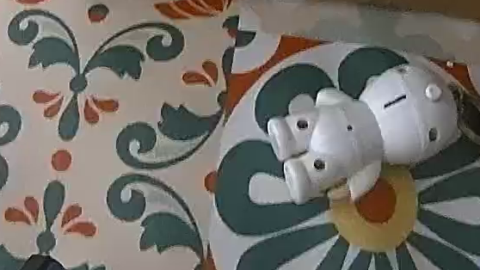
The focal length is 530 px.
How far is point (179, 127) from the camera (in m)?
0.150
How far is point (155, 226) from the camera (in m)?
0.139
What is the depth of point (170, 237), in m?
0.139
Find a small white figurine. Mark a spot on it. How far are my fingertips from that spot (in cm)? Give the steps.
Where the fingertips would meet: at (271, 252), depth ≈ 13.1 cm
Small white figurine: at (404, 117), depth ≈ 12.9 cm
Ahead = object depth - fingertip depth = 12.9 - 13.1 = -0.2 cm
Right of the fingertips ≈ 3.3 cm
Down from the fingertips ≈ -3.4 cm
Distance = √(ahead² + right² + down²) = √((-0.2)² + 3.3² + (-3.4)²) = 4.7 cm
